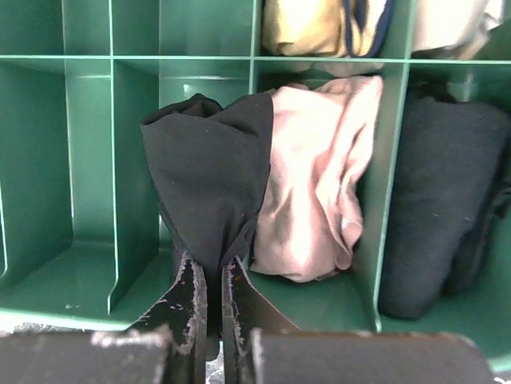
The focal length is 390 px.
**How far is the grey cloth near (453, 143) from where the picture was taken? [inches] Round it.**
6 in

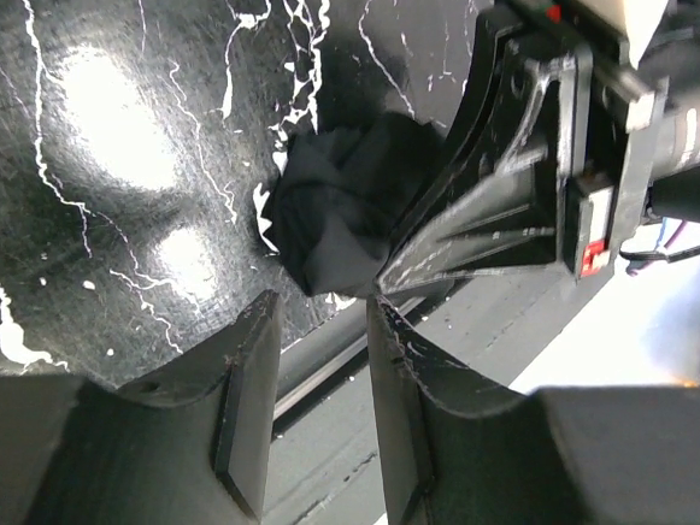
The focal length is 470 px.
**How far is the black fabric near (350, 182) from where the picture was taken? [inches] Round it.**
9 in

